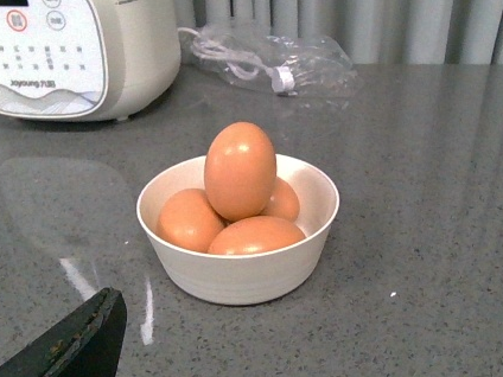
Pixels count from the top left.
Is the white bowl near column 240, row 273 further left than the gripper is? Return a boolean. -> True
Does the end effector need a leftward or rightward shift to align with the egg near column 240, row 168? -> Left.
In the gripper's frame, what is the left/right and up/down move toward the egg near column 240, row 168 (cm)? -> 2.5 cm to the left / 4.6 cm down.
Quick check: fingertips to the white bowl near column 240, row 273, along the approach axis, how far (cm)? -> 11.0 cm.
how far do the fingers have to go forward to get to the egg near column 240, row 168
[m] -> 0.154 m.
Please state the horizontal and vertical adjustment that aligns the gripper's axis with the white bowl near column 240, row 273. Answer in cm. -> 2.4 cm to the left / 8.2 cm down.
